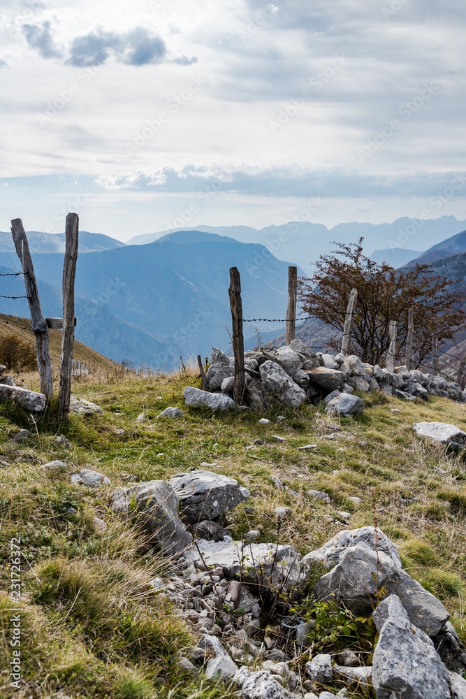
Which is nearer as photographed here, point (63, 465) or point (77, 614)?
point (77, 614)

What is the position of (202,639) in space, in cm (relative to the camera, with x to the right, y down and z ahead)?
(-21, 206, 289)

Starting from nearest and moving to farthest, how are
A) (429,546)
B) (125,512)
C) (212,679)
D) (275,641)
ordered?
1. (212,679)
2. (275,641)
3. (125,512)
4. (429,546)

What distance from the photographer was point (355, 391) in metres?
11.8

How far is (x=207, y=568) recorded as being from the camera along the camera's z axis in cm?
380

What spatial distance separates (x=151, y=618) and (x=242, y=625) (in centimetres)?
90

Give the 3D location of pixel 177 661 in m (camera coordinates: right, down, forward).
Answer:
(-0.36, 2.02, 2.63)

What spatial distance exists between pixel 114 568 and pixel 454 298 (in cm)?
2498

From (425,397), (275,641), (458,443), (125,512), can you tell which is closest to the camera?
(275,641)

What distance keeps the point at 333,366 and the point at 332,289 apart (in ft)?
35.3

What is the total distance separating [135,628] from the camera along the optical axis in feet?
8.97

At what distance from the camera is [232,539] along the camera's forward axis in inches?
178

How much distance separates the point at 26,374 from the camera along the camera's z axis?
14383 millimetres

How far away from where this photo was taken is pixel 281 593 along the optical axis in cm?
350

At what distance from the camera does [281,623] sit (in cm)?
336

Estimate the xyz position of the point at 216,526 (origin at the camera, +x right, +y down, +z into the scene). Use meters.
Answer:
(-0.18, 1.99, 4.58)

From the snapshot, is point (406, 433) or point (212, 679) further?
point (406, 433)

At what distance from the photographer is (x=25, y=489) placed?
394cm

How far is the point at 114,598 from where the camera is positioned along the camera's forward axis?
287 cm

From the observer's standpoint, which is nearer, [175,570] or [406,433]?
[175,570]

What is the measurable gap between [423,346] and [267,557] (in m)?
24.2

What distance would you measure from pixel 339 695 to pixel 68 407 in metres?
6.08

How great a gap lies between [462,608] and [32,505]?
4144mm
